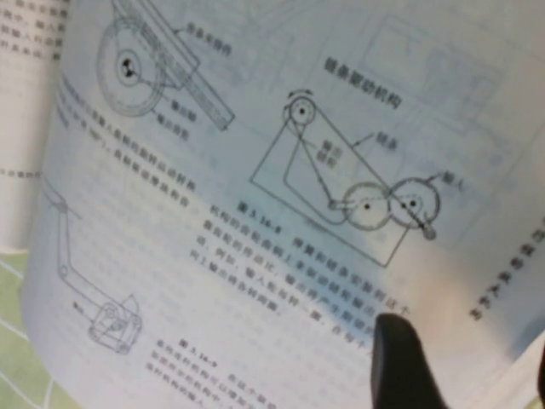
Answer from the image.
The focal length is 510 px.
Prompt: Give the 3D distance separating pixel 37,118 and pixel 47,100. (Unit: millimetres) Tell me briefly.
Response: From pixel 37,118 to pixel 47,100 it is 8 mm.

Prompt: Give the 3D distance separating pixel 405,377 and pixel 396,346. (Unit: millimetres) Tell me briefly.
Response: From pixel 405,377 to pixel 396,346 it is 11 mm.

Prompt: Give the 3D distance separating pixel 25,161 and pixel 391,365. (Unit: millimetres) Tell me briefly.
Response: From pixel 25,161 to pixel 391,365 it is 158 mm.

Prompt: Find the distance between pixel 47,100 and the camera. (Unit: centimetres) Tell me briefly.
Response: From where the picture was taken, pixel 47,100 is about 18.5 cm away.

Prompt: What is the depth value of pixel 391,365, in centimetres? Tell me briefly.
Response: In this image, the depth of pixel 391,365 is roughly 9.3 cm.

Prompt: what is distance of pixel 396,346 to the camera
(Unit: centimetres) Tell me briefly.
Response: The distance from the camera to pixel 396,346 is 9.9 cm.

